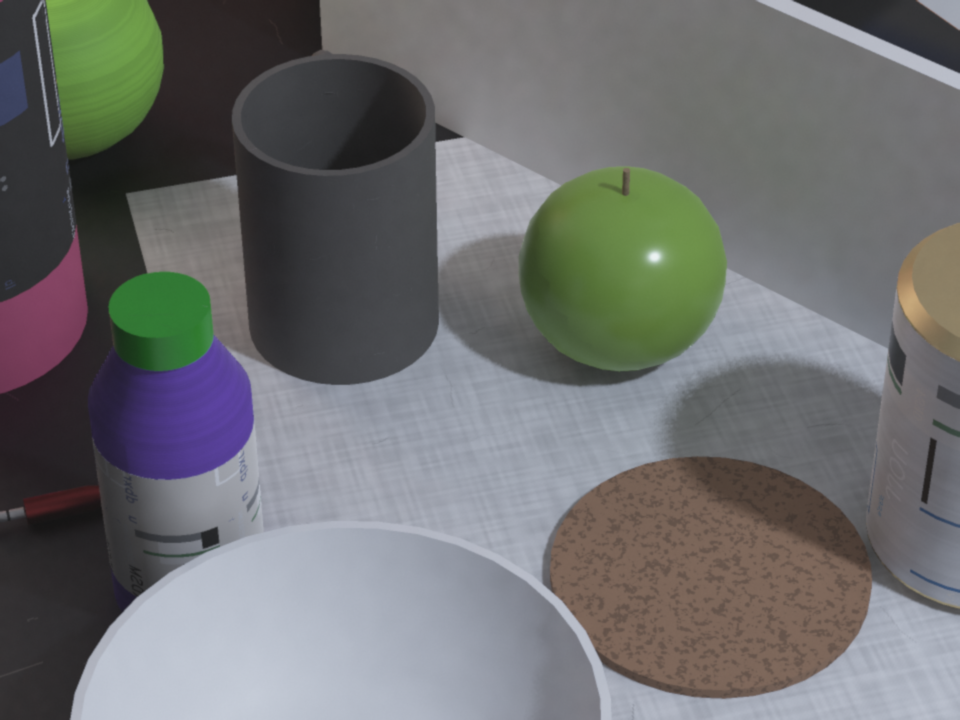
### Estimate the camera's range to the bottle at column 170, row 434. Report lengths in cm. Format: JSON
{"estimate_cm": 78.6}

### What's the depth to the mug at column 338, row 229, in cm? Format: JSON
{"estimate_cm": 88.5}

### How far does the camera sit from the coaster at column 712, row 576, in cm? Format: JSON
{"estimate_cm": 85.7}

